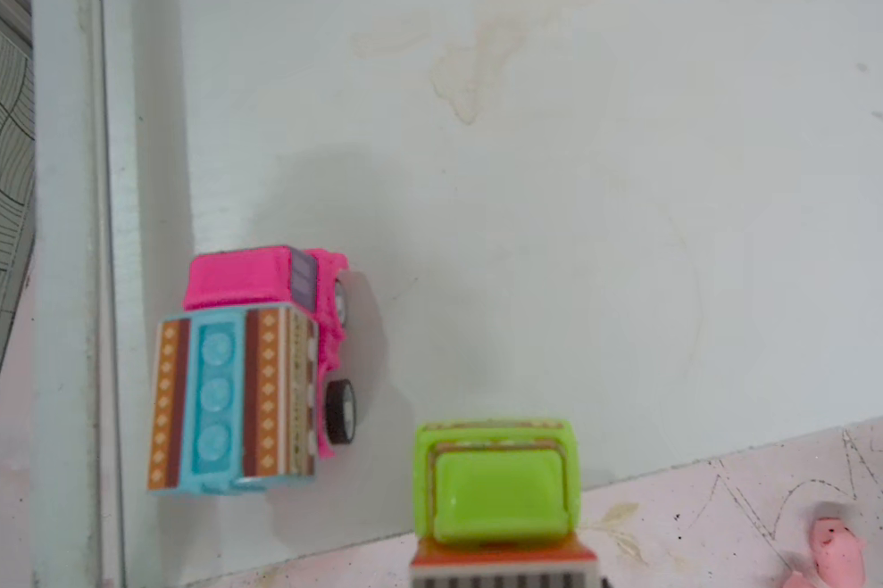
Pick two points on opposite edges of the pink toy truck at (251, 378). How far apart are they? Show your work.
Real size: about 4.2 cm
Edge pixels: (251, 249), (251, 491)
Apparent size = 491 - 249 = 242 px
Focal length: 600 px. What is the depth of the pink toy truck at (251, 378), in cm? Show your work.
Distance = focal length * real size / apparent size = 600 * 4.2 / 242 = 10.4 cm
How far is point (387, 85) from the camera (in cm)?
15.6
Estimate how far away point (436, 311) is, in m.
0.141
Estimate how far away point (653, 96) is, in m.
0.158
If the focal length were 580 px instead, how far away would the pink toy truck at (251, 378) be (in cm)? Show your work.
Distance = focal length * real size / apparent size = 580 * 4.2 / 242 = 10.1 cm
